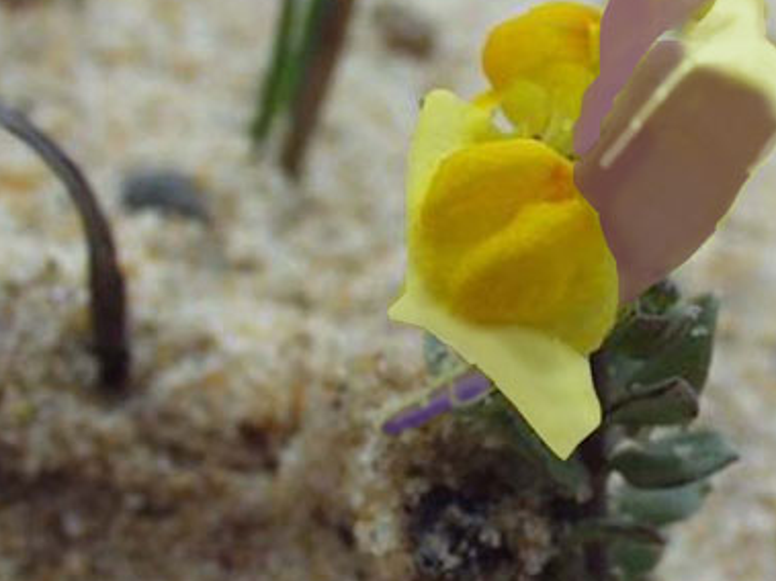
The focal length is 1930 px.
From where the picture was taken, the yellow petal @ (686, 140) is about 0.074 metres away.
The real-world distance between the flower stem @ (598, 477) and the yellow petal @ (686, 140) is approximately 0.020 metres.
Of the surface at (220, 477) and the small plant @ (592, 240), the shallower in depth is the small plant @ (592, 240).
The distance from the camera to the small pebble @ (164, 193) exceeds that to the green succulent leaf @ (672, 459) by 0.031 metres.
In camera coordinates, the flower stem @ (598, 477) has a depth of 0.087 metres.
